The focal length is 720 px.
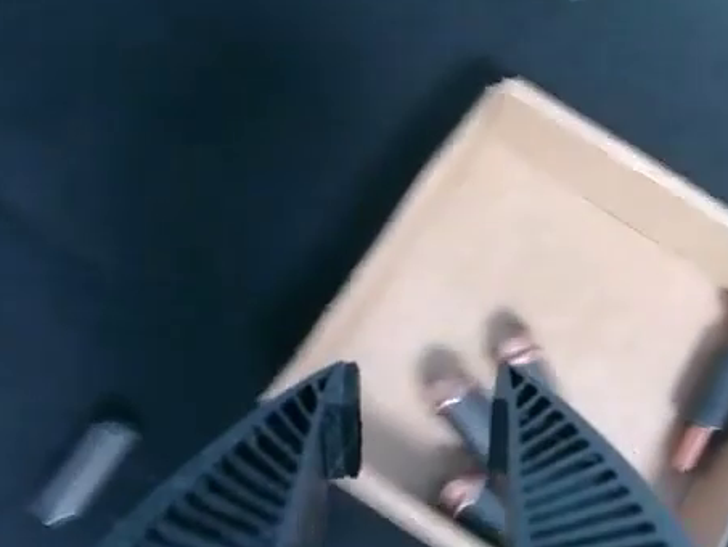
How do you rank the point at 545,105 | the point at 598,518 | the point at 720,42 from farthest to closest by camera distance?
the point at 720,42 → the point at 545,105 → the point at 598,518

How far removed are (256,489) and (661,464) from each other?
0.23 meters

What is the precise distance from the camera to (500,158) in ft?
1.02

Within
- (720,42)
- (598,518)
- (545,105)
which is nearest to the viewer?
(598,518)

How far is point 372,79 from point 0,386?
7.62 inches

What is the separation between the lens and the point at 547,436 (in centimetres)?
10.7

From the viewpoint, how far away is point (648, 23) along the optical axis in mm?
329

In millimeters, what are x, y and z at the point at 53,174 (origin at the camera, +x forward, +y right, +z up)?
(307, -126, 40)

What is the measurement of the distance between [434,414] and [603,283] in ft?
0.29

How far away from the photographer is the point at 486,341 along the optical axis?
292 mm

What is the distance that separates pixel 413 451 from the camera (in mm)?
283

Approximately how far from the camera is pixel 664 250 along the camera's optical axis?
0.991 ft

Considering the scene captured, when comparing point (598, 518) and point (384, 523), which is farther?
point (384, 523)

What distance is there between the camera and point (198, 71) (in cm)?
31.9

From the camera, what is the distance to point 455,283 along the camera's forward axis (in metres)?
0.30

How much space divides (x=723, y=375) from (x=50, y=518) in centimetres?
26.1

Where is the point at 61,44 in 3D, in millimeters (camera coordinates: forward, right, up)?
(320, -128, 97)

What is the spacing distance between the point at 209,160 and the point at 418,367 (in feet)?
0.40

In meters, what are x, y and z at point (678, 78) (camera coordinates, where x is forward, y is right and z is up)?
(0.323, 0.144, 0.089)

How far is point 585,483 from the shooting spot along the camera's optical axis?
9.7 cm

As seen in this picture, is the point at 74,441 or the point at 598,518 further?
the point at 74,441
